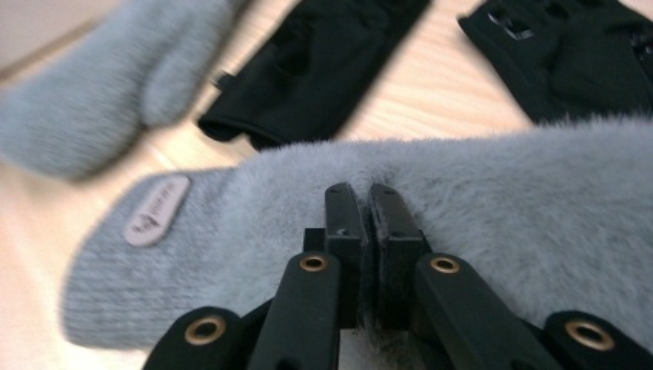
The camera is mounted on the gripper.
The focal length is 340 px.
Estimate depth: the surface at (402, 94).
It's 7.9 inches away.

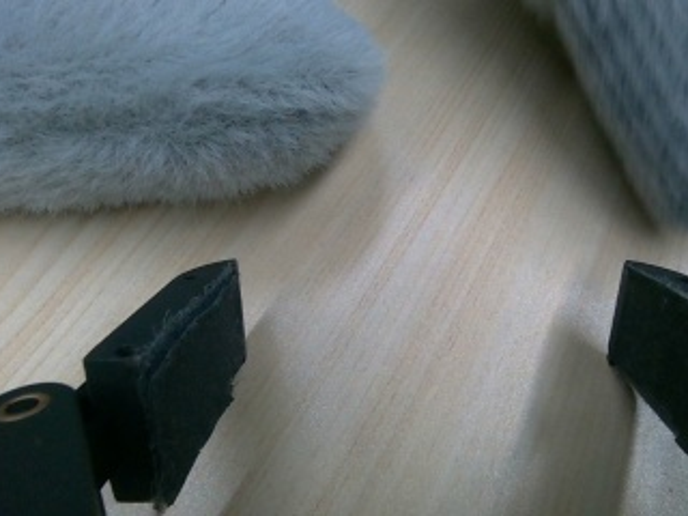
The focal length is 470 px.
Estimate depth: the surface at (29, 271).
It's 4.8 inches away.

